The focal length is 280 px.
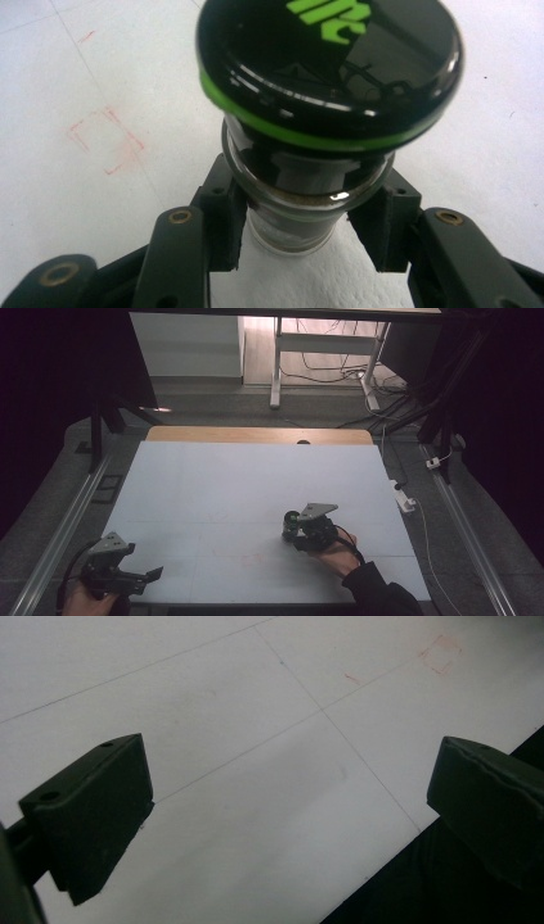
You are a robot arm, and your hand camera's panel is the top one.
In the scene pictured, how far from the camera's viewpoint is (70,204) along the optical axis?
0.141m

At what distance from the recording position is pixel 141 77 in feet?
0.593

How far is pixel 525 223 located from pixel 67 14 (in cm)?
32.2

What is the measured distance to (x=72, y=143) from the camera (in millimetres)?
158

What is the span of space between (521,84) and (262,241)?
0.626 feet

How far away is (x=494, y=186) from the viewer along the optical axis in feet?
0.473

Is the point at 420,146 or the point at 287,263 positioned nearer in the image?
the point at 287,263

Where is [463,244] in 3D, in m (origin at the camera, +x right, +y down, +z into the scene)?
(0.040, 0.018, 0.057)

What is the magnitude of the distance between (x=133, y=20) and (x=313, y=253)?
207mm

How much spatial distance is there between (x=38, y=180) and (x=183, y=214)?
0.431 ft

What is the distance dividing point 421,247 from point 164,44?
0.197m

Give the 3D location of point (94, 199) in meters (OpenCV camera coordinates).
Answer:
(-0.091, 0.023, 0.142)

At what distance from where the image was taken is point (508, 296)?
0.045 m

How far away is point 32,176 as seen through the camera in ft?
0.486

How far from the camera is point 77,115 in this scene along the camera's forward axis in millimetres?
167

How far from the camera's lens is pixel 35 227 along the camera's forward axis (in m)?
0.135

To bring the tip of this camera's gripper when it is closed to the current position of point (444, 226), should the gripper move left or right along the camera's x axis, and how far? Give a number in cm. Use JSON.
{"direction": "right", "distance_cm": 3.0}

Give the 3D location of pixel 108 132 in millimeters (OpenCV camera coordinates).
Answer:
(-94, -13, 161)

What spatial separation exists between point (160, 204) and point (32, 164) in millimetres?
78

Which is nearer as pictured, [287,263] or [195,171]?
[287,263]

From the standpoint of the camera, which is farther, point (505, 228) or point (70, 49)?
point (70, 49)

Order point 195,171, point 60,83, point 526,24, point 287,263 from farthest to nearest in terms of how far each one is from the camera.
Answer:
point 526,24
point 60,83
point 195,171
point 287,263

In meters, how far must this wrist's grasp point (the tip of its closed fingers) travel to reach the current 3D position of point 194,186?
0.059

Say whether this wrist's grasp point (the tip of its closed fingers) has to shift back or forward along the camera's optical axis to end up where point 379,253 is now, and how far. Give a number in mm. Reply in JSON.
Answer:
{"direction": "back", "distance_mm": 36}

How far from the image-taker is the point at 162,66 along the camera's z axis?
18.5cm

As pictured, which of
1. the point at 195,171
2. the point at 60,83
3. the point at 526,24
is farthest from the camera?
the point at 526,24

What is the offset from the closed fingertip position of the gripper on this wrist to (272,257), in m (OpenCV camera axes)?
(-0.008, 0.039, 0.016)
